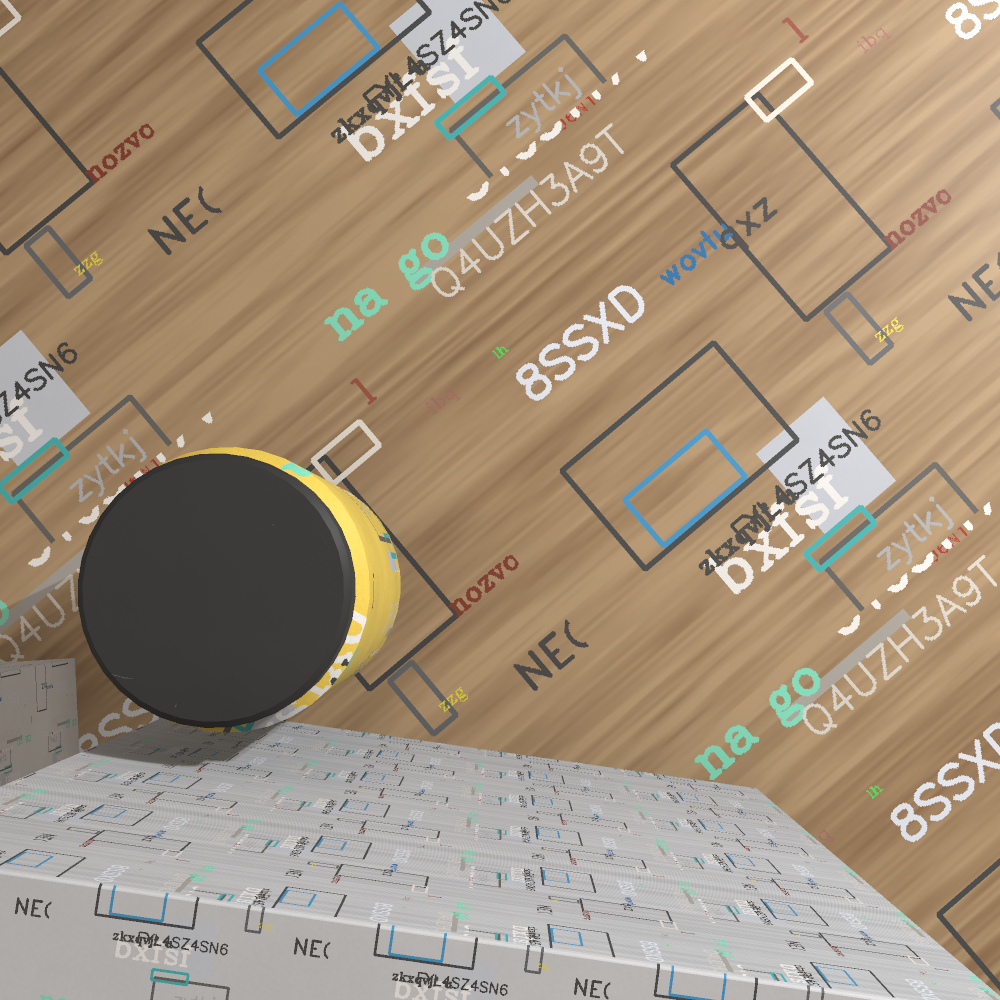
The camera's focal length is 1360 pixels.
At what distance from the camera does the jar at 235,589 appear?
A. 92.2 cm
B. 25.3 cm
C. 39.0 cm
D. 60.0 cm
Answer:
C
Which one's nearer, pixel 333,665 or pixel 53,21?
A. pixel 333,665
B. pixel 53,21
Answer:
A
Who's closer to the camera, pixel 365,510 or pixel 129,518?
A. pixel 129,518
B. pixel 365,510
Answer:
A
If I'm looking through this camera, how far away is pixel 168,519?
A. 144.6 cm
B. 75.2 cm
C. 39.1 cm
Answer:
C
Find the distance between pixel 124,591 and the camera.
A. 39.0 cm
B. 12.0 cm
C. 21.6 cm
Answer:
A
